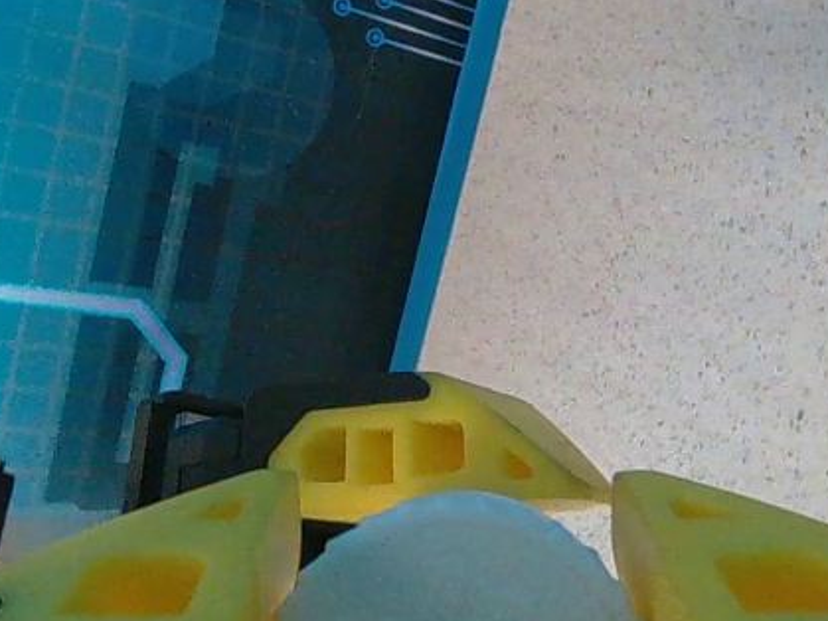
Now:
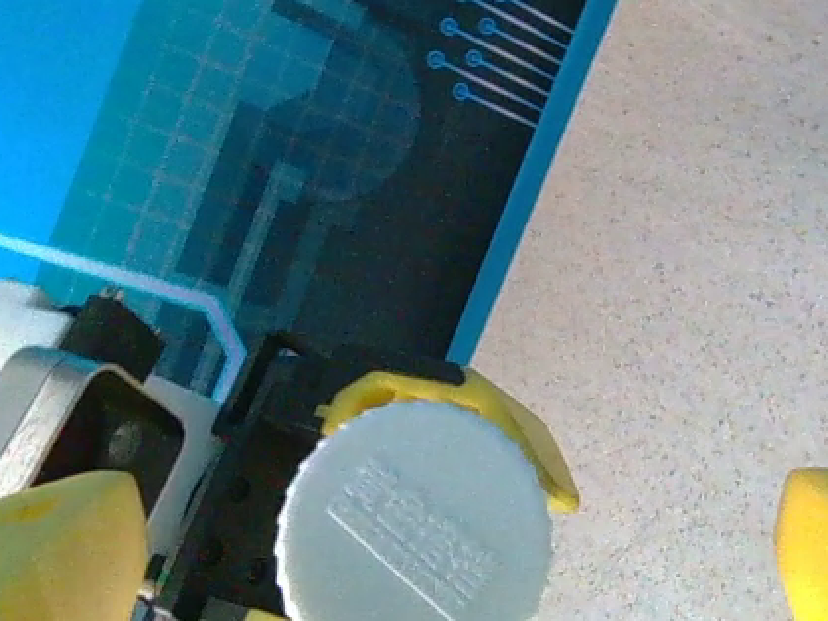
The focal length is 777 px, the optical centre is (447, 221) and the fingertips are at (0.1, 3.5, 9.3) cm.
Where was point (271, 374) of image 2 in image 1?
[175, 454]
